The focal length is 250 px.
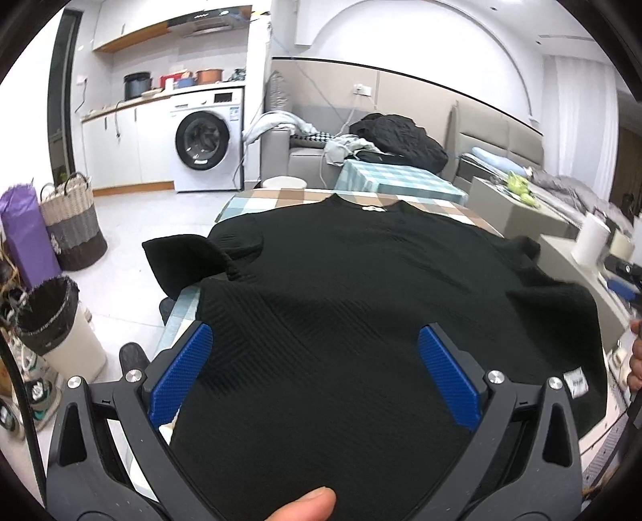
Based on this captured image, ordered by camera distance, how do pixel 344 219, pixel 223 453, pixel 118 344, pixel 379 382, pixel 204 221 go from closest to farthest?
pixel 223 453, pixel 379 382, pixel 344 219, pixel 118 344, pixel 204 221

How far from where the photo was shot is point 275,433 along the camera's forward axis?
16.6cm

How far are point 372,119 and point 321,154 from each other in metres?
0.702

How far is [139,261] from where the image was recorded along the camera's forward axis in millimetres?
1213

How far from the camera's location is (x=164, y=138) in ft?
6.307

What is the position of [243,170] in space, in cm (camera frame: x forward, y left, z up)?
(204.8, 62.4, 74.1)

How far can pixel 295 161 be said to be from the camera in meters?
1.787

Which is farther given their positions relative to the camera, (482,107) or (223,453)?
(482,107)

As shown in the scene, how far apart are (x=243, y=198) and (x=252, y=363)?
509mm

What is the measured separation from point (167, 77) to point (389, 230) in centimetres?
291.7

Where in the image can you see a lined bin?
(52, 316)

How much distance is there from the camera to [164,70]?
1922 mm

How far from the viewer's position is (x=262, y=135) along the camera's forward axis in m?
1.719

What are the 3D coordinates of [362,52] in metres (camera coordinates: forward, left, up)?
(1.869, -0.505, 2.081)

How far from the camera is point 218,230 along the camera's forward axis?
1.508 ft

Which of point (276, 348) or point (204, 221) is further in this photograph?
point (204, 221)

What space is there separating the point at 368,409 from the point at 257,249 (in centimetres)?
29.8

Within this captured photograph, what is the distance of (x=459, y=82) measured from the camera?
1.979 meters

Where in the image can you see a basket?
(71, 225)
